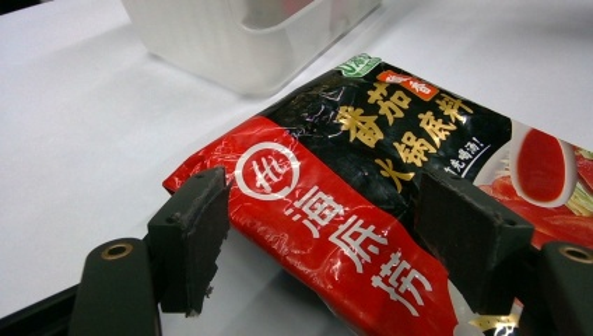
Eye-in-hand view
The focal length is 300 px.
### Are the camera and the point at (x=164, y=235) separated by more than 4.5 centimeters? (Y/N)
Y

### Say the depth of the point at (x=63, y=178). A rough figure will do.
17 centimeters

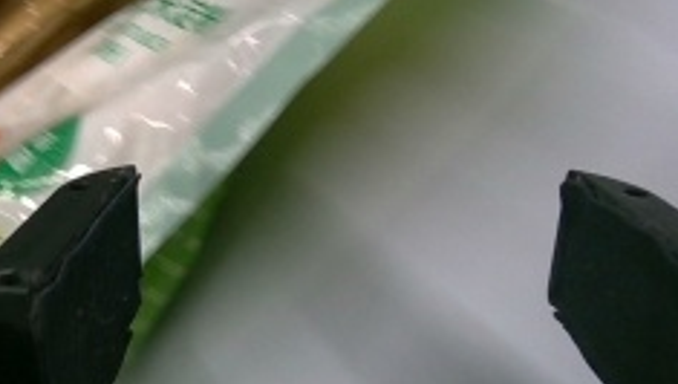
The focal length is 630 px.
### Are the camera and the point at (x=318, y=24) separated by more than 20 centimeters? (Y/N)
N

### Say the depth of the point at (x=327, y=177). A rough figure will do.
18 centimeters

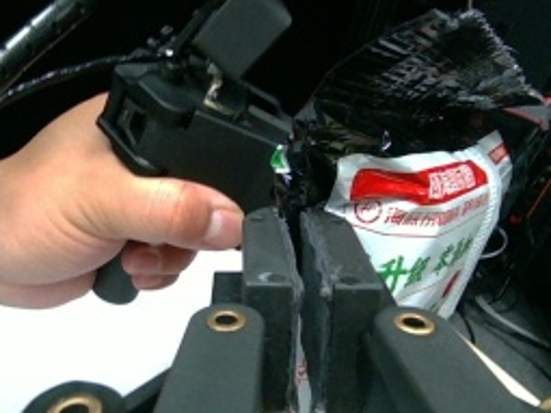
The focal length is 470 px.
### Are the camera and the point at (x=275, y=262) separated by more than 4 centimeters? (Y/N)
Y

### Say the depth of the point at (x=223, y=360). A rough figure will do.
6 centimeters

